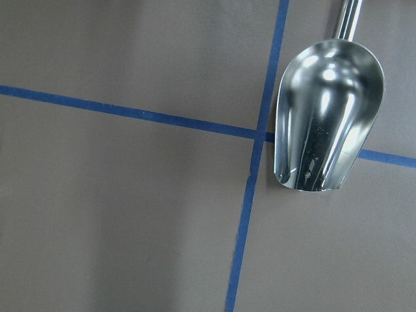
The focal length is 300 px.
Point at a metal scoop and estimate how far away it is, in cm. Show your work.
Location: (329, 113)
Opposite edges: (281, 78), (377, 113)
Size in pixels = √((377 - 281)² + (113 - 78)²) = 102 px
Real size ≈ 9.6 cm
Depth = focal length · real size / size in pixels = 300 · 9.6 / 102 = 28.2 cm
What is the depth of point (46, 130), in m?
0.32
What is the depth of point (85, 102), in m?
0.32
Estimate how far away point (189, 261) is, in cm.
31.6
